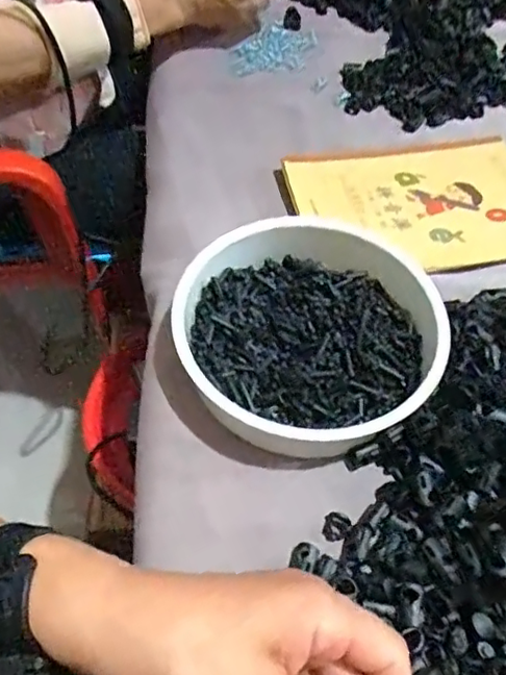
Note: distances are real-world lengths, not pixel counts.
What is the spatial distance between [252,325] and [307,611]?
192 millimetres

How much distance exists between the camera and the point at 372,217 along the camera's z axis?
0.49 m

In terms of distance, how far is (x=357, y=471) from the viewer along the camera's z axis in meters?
0.36

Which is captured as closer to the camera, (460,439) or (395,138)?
(460,439)

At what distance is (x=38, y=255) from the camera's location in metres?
0.74

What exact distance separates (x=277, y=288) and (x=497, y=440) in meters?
0.16

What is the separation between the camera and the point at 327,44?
0.65m

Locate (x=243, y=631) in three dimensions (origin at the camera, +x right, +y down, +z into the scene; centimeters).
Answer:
(-0.4, 11.1, 22.7)

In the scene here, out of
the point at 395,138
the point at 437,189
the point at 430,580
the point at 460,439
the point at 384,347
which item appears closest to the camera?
the point at 430,580

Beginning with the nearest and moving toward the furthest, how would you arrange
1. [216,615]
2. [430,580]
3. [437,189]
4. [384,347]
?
[216,615] < [430,580] < [384,347] < [437,189]

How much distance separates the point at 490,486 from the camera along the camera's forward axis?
323mm

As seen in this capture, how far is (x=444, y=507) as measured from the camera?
0.32 meters

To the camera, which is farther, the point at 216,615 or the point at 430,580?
the point at 430,580

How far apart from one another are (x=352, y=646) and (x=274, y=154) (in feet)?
1.35

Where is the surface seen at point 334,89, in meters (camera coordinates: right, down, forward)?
(0.081, -0.244, 0.602)

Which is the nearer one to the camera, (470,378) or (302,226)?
(470,378)

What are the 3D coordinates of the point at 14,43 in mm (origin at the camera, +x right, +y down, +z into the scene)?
(-193, -237, 496)

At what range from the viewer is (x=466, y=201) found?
0.51m

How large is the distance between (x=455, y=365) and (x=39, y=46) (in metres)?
0.41

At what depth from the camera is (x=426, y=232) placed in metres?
0.49

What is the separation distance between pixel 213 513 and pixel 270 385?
0.269 ft

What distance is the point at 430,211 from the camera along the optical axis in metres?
0.50

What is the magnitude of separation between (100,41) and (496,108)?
37.7 cm
